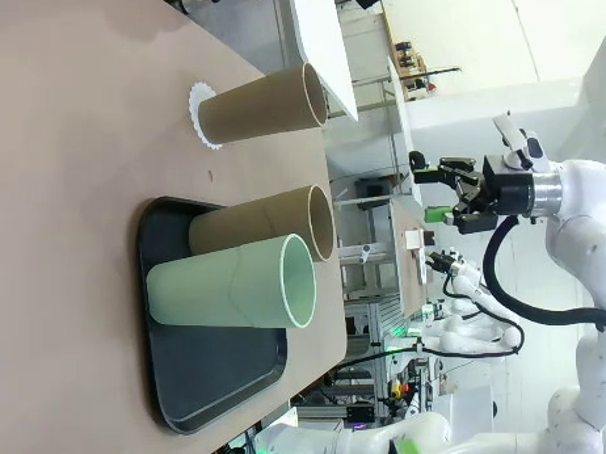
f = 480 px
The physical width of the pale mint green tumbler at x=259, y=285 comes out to 7.3 centimetres.
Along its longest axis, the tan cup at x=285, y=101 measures 16.7 centimetres.
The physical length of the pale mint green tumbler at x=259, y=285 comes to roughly 17.0 centimetres.
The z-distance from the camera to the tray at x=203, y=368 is 56.5 centimetres.
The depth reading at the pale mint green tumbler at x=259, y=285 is 40.8 centimetres.
